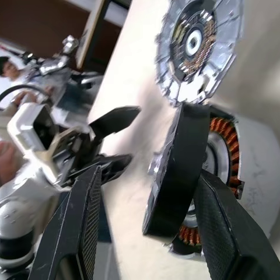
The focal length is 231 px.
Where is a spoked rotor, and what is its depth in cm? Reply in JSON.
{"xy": [178, 169], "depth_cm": 8.4}
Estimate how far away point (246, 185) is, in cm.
10.8
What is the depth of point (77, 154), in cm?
25.3
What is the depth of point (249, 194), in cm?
10.8
